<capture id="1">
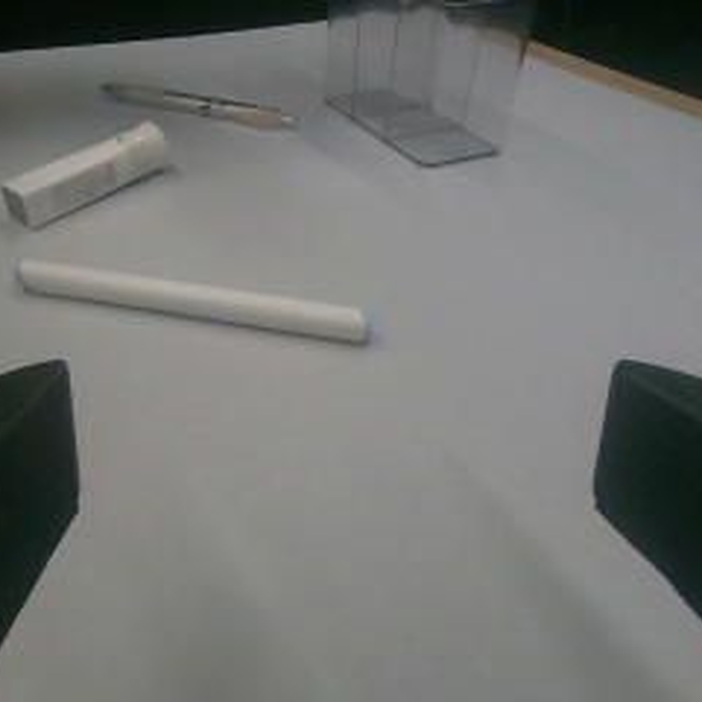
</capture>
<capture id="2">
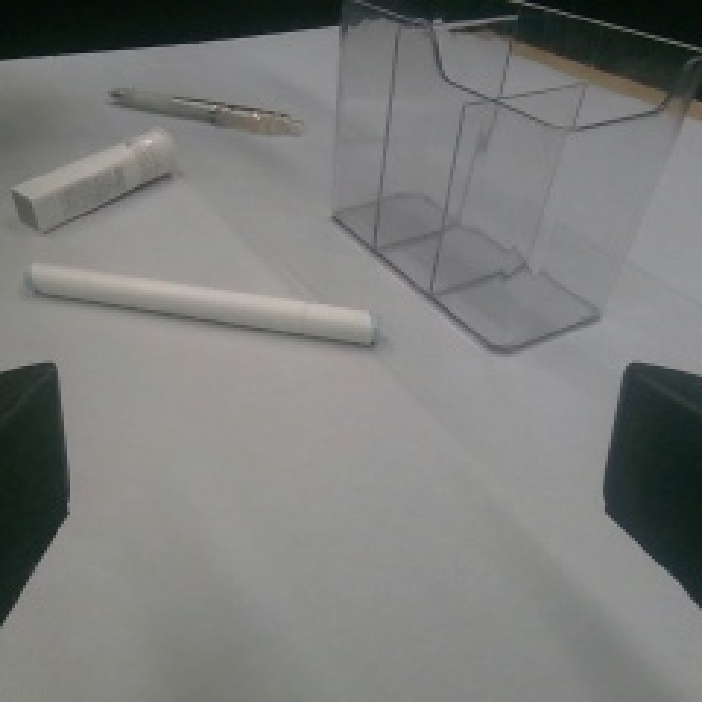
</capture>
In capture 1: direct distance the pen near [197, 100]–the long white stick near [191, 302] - 230mm
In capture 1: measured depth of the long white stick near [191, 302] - 249mm
